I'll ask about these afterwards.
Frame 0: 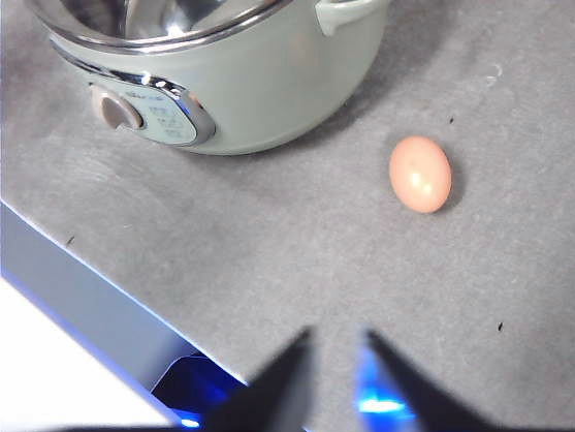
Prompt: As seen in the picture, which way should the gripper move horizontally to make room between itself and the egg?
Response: left

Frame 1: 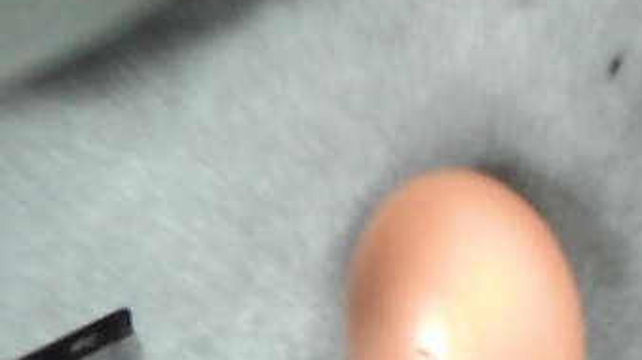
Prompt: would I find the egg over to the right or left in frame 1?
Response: right

